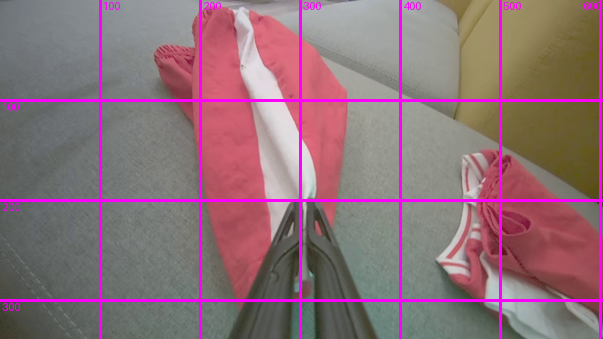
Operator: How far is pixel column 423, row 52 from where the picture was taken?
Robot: The depth of pixel column 423, row 52 is 71.7 centimeters.
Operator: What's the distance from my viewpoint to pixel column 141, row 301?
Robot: From where the picture was taken, pixel column 141, row 301 is about 13.5 centimeters away.
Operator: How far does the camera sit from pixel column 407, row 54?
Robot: Along the camera's viewing axis, pixel column 407, row 54 is 64.6 centimeters out.
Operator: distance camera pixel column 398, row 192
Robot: The depth of pixel column 398, row 192 is 22.2 centimeters.
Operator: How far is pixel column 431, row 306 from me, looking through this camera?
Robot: From where the picture was taken, pixel column 431, row 306 is about 16.2 centimeters away.
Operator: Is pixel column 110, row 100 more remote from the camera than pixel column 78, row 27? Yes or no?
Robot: No.
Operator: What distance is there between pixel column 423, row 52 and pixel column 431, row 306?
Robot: The straight-line distance between pixel column 423, row 52 and pixel column 431, row 306 is 80.9 centimeters.
